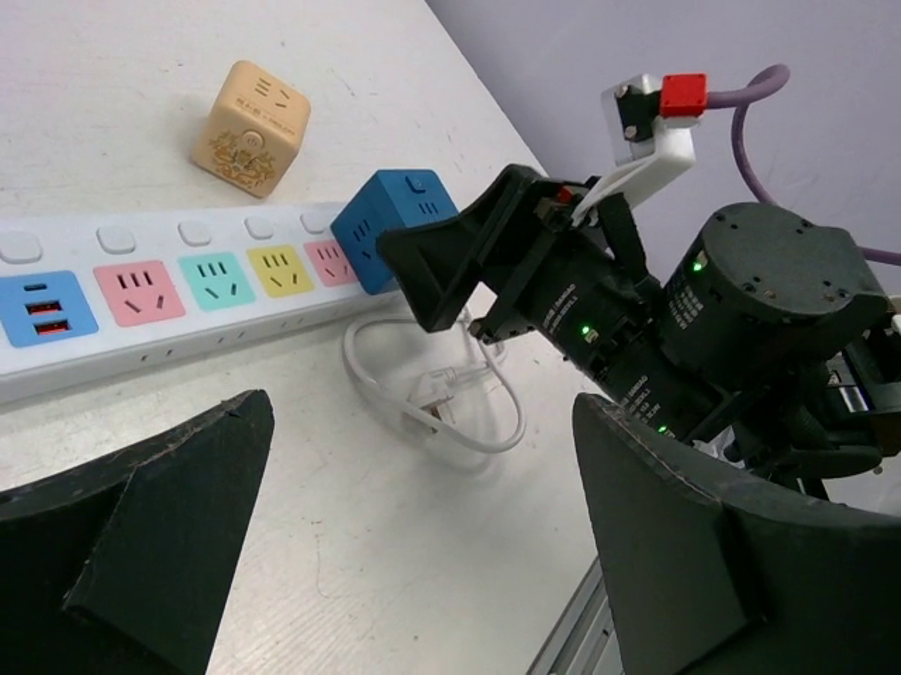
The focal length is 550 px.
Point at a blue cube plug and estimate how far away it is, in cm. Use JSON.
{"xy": [399, 197], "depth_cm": 34.7}
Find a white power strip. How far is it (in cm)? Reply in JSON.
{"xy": [86, 317], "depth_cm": 25.0}
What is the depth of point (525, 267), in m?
0.28
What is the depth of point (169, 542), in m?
0.10
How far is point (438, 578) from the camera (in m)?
0.34
